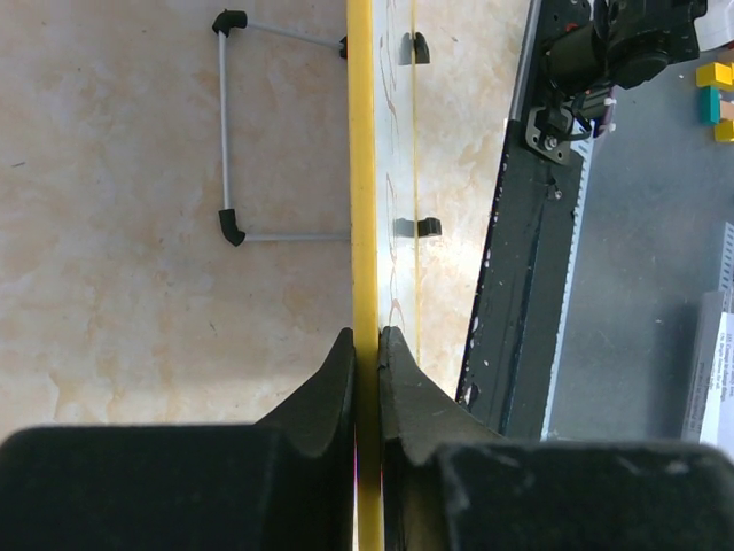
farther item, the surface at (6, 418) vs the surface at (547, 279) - The surface at (547, 279)
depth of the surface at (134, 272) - 30.8 cm
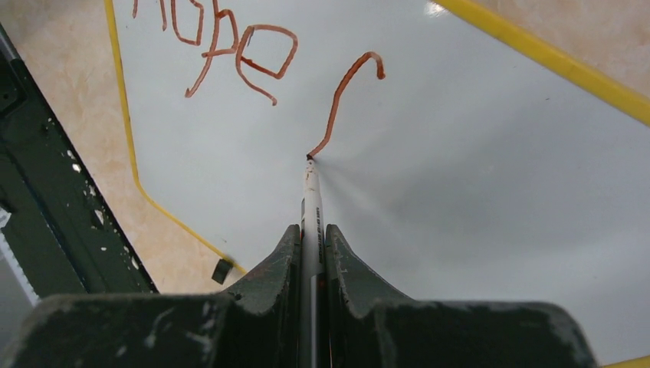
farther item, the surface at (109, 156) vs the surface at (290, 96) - The surface at (109, 156)
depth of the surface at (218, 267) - 31.5 cm
